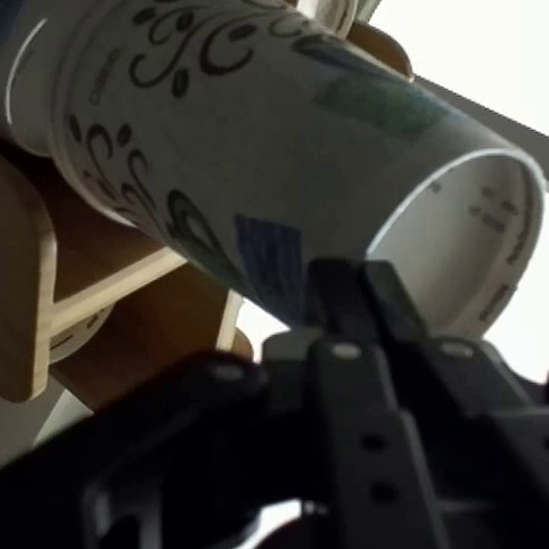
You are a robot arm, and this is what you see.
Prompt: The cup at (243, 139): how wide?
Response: approximately 63 millimetres

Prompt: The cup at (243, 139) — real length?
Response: approximately 126 millimetres

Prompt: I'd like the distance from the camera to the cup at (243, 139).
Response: approximately 183 millimetres

